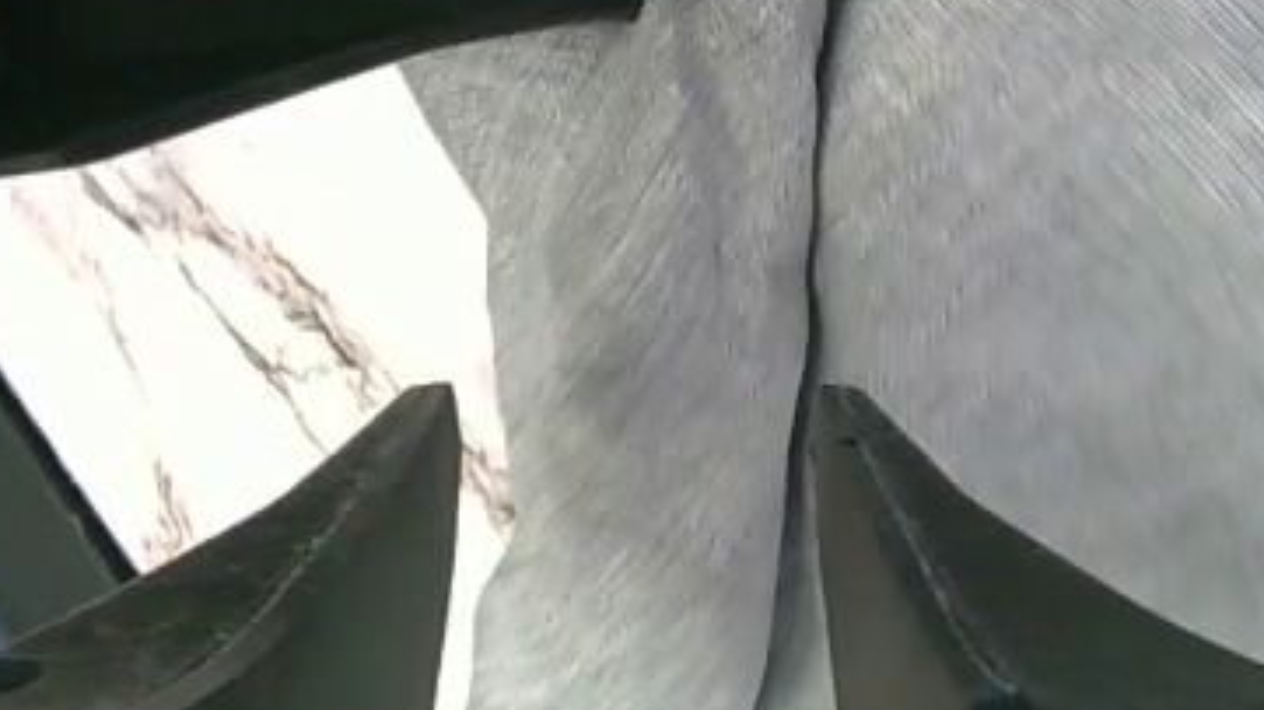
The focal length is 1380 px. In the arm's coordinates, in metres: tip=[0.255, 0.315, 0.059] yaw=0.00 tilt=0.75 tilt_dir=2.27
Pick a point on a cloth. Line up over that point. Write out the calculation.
Cloth: at (1178, 64)
Spot straight below the gripper: (792, 308)
Error right in the picture ≈ 0.043 m
Error up in the picture ≈ 0.035 m
Picture right, in the arm's axes = (cos(yaw), sin(yaw)) = (cos(0.00), sin(0.00)) = (1.000, 0.000)
Picture up, in the arm's axes = (-sin(yaw), cos(yaw)) = (0.000, 1.000)
Move = error right × picture right + error up × picture up = 0.043 × (1.000, 0.000) + 0.035 × (0.000, 1.000) = (0.043, 0.035) m
New position = tip + move = (0.255, 0.315) + (0.043, 0.035) = (0.298, 0.350) m
Distance to move = √(0.043² + 0.035²) = 0.055 m
Lined up before moving (within 0.02 m)? 0.055 ≥ 0.02, so no
